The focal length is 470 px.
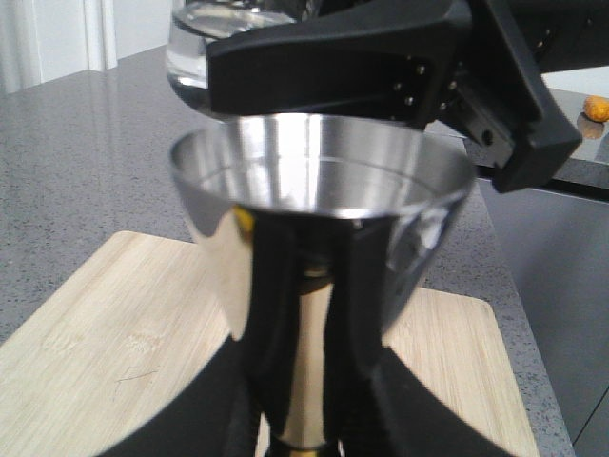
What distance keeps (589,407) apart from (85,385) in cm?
102.0

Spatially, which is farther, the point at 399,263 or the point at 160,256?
the point at 160,256

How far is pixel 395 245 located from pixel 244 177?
4.7cm

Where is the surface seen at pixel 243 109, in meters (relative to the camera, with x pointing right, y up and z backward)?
(-0.019, 0.031, -0.147)

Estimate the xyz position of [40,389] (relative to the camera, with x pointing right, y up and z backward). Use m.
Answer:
(-0.128, -0.087, -0.229)

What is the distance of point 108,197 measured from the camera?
1.426ft

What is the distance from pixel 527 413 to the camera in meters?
0.278

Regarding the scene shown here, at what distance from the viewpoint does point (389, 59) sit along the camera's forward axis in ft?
0.494

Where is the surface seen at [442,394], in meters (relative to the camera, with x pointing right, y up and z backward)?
(0.075, -0.101, -0.257)

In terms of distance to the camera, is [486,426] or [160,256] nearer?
[486,426]

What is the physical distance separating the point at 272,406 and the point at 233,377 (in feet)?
0.036

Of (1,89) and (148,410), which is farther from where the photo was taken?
(1,89)

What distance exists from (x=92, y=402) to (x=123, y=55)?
0.815 metres

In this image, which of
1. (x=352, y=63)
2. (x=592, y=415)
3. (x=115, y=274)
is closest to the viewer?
(x=352, y=63)

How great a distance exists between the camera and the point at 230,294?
0.069m

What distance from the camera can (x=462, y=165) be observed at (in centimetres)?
9.0

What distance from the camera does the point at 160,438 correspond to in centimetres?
5.8

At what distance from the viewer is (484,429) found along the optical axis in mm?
241

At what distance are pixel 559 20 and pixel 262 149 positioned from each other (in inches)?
5.16

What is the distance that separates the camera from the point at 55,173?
0.462 m

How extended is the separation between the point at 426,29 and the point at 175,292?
23.1 centimetres

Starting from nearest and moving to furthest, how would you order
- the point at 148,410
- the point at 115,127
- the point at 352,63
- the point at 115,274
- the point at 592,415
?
the point at 352,63, the point at 148,410, the point at 115,274, the point at 115,127, the point at 592,415

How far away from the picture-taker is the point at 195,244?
0.352 meters
